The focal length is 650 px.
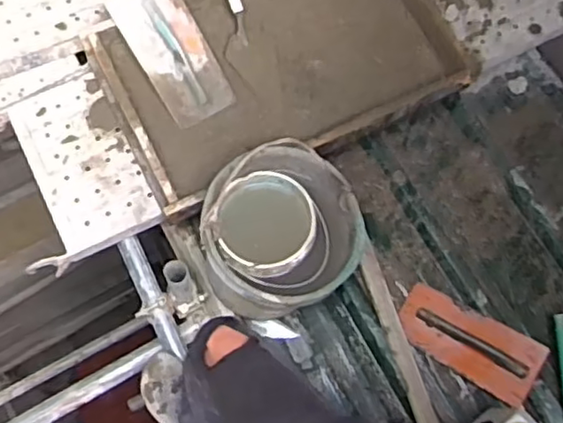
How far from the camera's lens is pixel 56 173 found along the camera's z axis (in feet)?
4.816

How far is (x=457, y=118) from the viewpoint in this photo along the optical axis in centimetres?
174.4

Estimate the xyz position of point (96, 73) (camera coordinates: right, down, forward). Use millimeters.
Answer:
(-447, -334, 1550)

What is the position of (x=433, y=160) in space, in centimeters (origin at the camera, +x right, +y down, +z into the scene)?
(38.7, -12.9, 169.3)

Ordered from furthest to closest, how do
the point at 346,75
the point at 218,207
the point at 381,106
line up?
the point at 346,75
the point at 381,106
the point at 218,207

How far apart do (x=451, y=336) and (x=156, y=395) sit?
0.688 m

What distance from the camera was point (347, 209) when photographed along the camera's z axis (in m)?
1.319

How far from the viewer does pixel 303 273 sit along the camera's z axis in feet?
4.354

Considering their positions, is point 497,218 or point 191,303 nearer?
point 191,303

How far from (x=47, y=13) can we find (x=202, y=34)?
399mm

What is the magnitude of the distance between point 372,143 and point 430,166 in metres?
0.160

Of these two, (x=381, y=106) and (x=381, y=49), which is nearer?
(x=381, y=106)

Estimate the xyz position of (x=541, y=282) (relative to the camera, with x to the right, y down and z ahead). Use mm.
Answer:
(623, 170, 1611)

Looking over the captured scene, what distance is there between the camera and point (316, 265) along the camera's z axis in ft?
4.371

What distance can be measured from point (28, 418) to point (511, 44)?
1477 millimetres

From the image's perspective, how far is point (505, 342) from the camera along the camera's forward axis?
1524mm

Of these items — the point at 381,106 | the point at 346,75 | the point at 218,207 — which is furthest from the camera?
the point at 346,75

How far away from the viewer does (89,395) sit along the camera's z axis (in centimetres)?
149.5

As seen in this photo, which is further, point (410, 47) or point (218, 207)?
point (410, 47)

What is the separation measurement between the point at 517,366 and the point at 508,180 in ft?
1.541

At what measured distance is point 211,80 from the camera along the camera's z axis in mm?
1482

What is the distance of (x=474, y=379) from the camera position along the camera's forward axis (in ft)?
4.984

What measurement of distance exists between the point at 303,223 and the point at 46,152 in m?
0.626
